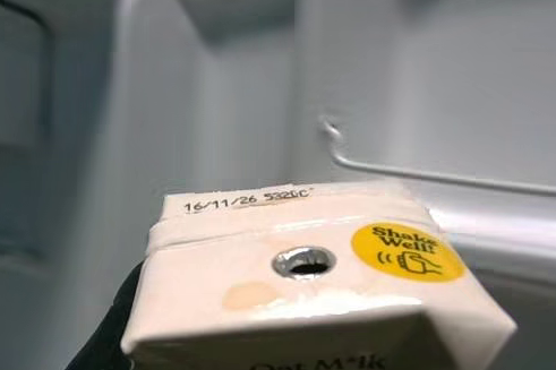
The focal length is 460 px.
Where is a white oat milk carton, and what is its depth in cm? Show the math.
Position in the image: (310, 341)
Endpoints: (126, 352), (497, 352)
Span in the image = 497 - 126 = 371 px
Actual span: about 4.5 cm
Depth = focal length * actual span / span in the image = 460 * 4.5 / 371 = 5.6 cm
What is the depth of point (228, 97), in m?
0.33
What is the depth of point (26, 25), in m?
0.37
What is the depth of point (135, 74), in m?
0.36
